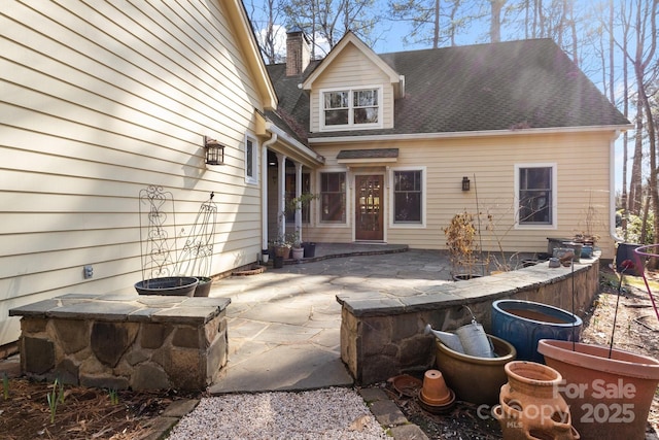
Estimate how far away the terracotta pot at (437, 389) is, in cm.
197.0
